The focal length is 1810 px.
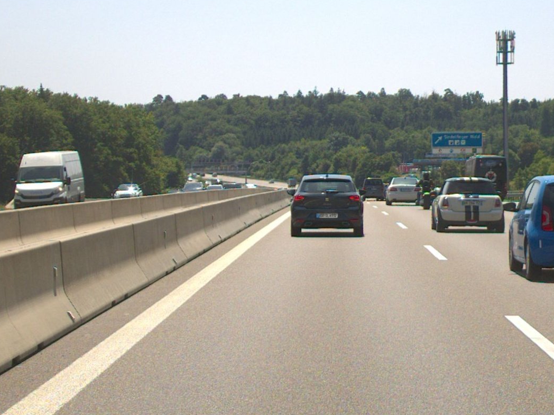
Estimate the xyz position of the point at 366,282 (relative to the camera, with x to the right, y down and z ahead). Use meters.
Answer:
(1.21, 1.01, 24.53)

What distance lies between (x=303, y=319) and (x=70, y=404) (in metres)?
6.68

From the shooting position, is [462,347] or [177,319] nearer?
[462,347]

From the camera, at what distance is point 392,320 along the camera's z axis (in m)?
18.3

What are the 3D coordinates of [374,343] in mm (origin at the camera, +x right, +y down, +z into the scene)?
(857, 1192, 15984)

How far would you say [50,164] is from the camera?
244 feet

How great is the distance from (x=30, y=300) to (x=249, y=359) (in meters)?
1.86

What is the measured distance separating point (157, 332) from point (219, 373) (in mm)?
3471

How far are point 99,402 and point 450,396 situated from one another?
2358 mm

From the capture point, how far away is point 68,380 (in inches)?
514

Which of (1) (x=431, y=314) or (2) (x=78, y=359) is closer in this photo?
(2) (x=78, y=359)

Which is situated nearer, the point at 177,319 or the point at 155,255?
the point at 177,319

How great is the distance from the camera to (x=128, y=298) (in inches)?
781

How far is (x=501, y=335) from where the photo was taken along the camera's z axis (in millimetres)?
16593

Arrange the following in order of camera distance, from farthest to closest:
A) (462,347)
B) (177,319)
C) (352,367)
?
(177,319)
(462,347)
(352,367)

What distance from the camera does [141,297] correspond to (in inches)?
826

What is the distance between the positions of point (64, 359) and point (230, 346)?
168 cm

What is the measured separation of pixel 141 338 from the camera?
1633 centimetres

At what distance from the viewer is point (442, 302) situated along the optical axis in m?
20.5

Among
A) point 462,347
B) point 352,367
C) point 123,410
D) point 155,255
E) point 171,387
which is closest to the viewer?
point 123,410

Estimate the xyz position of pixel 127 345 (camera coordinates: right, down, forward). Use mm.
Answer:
(-1295, 1187, 15739)

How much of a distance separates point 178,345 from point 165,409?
402cm

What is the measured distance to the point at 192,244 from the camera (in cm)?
2923
